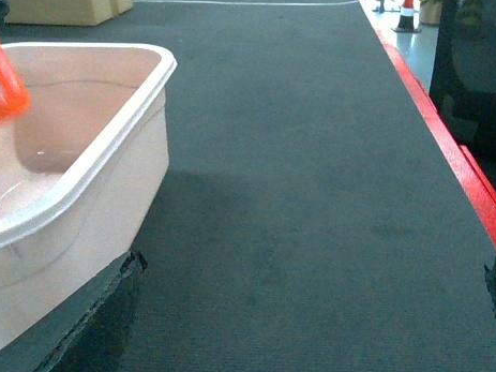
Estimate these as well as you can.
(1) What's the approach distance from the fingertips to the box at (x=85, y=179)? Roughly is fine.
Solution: Approximately 15 centimeters.
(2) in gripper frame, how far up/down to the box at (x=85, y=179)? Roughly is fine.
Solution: It's 7 centimeters down.
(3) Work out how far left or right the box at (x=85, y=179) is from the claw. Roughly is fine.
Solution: Should be 13 centimeters to the left.
